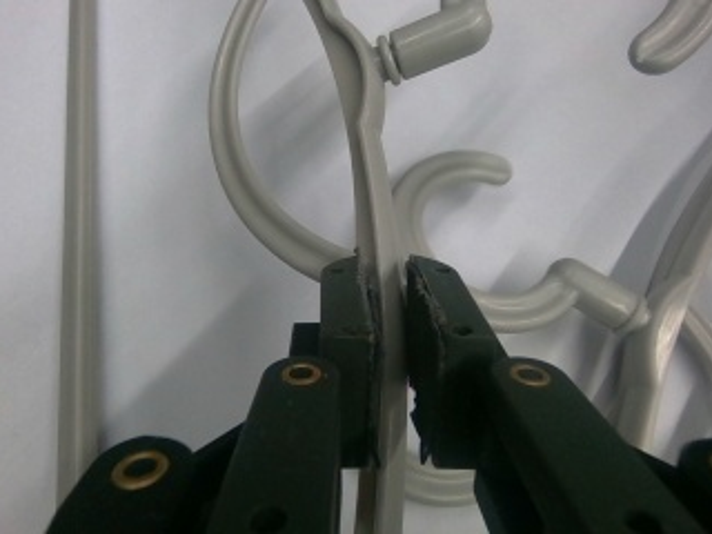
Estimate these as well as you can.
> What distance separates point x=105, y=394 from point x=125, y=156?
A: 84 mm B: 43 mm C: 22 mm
A
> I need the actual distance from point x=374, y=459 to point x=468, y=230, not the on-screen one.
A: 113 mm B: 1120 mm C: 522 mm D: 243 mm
A
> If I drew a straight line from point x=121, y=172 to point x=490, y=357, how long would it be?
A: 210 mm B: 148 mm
B
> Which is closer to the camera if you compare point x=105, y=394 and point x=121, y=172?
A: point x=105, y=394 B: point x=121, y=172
A
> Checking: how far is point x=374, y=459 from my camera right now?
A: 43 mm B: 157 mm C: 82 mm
C
